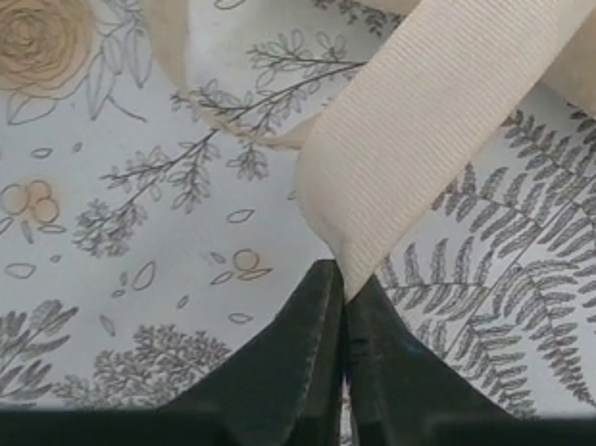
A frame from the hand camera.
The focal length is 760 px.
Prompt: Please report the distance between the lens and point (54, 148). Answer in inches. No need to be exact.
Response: I'd estimate 9 inches.

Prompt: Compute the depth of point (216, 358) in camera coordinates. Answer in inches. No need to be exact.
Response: The camera is 10 inches from point (216, 358).

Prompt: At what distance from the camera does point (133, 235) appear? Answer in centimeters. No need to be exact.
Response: The depth is 23 centimeters.

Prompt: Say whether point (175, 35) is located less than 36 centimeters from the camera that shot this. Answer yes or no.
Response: yes

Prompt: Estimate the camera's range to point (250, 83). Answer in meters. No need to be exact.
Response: Depth: 0.22 meters.

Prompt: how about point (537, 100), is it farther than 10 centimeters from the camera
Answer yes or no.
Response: yes

